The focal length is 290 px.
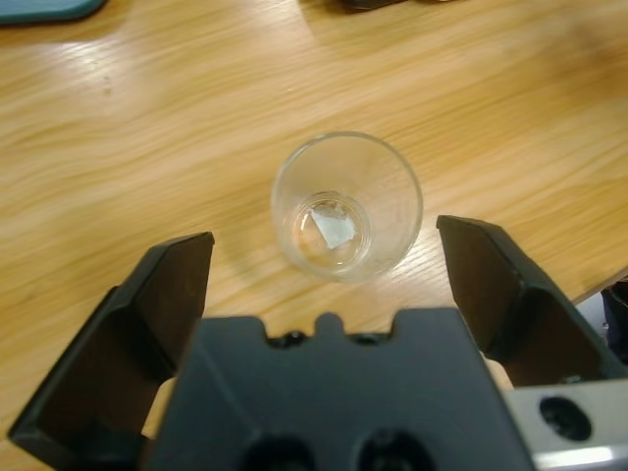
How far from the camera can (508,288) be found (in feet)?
0.253

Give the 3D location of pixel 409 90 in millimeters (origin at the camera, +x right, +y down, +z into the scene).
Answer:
(72, -133, 236)

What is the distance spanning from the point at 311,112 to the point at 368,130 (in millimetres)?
46

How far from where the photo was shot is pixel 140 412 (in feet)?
0.259

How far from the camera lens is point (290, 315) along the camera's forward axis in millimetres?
208

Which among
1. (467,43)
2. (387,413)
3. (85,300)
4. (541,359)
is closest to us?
(387,413)

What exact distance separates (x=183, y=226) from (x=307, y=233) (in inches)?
3.46

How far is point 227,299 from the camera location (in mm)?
205

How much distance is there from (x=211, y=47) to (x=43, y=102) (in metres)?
0.128

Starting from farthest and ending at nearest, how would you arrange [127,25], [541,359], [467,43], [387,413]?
1. [467,43]
2. [127,25]
3. [541,359]
4. [387,413]

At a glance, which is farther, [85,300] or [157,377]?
[85,300]

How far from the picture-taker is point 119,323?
2.81 inches

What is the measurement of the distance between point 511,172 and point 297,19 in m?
0.213

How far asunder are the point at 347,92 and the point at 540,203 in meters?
0.181

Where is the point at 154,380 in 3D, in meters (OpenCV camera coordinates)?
(-0.049, 0.037, 0.086)

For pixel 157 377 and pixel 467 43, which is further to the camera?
pixel 467 43

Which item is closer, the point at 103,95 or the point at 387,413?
the point at 387,413

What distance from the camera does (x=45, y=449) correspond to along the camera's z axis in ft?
0.167

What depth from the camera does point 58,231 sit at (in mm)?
197

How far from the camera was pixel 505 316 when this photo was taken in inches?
3.06

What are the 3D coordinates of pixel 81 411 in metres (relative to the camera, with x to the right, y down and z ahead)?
(-0.050, 0.033, 0.060)

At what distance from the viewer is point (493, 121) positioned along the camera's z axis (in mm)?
241

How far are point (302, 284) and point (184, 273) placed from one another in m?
0.119
